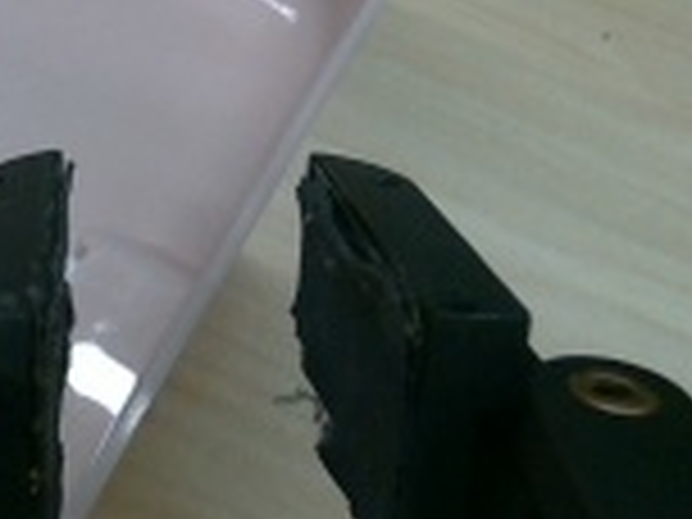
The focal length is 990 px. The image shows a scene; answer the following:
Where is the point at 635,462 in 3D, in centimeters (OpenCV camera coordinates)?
(1.7, 1.3, 7.0)

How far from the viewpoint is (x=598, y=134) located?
0.893 ft

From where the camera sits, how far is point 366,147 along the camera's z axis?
10.27 inches

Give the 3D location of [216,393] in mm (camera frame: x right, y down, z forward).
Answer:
(-31, 31, 235)

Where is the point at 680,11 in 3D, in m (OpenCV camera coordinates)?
(0.087, -0.067, 0.288)

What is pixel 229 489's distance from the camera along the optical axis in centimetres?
22.9

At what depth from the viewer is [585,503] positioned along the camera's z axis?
2.57 inches

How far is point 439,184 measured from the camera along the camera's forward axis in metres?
0.261

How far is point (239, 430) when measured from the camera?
23.4cm

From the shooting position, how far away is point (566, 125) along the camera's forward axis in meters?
0.272

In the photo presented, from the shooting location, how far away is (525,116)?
27.1 centimetres

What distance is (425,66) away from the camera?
271mm
